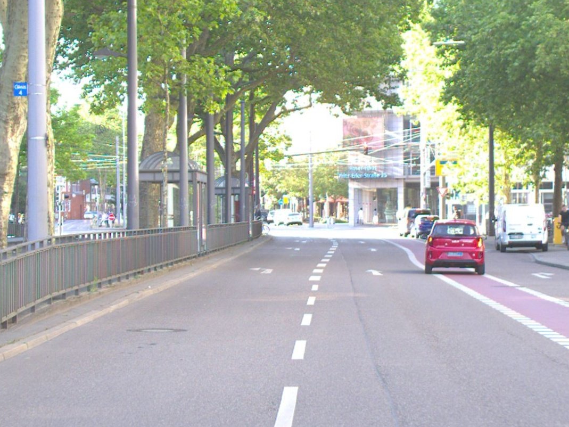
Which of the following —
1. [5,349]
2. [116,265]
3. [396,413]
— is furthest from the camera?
[116,265]

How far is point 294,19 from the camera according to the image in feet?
189

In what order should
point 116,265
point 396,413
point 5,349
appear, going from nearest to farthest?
point 396,413, point 5,349, point 116,265

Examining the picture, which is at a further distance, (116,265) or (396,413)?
(116,265)

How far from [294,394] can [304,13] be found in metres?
43.3

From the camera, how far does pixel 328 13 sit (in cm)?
5676

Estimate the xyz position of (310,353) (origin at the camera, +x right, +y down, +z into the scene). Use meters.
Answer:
(0.28, 1.48, 19.42)

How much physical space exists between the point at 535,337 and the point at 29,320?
6347 millimetres

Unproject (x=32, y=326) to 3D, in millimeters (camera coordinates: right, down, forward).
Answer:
(-3114, 1382, 22485)

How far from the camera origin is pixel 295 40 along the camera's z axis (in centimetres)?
5881

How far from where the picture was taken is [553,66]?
256 feet

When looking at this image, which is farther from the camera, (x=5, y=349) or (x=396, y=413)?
(x=5, y=349)

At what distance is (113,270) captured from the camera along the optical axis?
3125 centimetres

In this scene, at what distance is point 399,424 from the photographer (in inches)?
509

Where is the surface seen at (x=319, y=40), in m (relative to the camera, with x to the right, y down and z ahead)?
(1.16, -5.72, 60.93)

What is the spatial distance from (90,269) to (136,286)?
466 centimetres

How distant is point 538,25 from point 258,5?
24836 millimetres

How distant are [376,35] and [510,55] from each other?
1767cm

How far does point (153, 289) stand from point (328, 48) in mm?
28025

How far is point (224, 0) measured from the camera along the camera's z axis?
58862 mm

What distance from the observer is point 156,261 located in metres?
38.5

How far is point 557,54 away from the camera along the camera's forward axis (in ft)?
253
